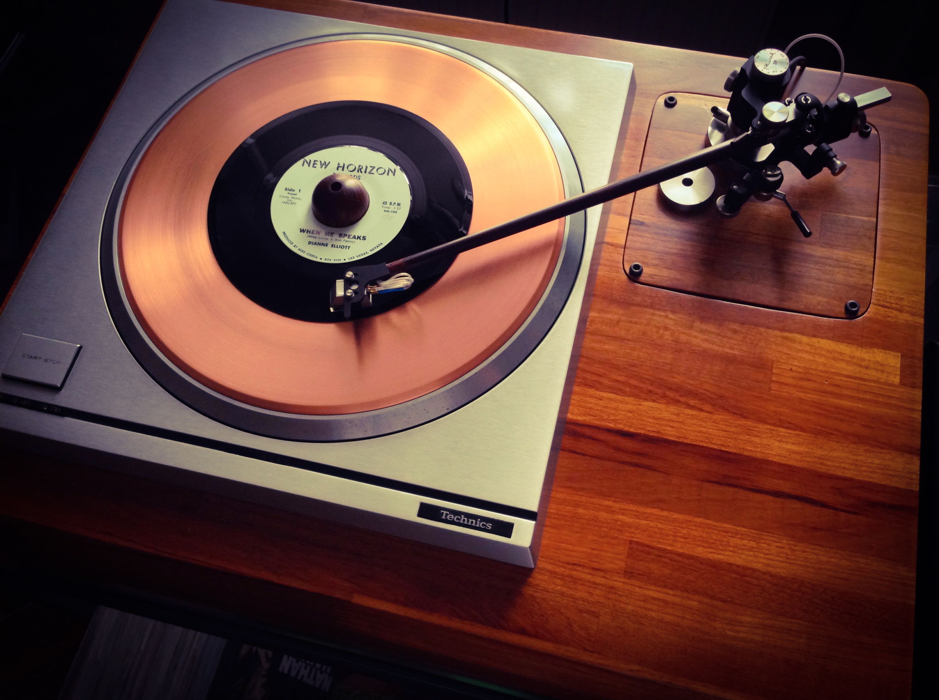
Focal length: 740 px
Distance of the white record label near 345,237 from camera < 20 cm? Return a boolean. false
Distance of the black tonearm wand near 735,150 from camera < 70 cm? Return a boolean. true
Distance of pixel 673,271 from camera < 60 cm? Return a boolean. true
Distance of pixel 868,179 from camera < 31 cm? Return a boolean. false
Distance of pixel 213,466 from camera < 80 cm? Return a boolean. true
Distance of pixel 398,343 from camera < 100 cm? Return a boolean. true
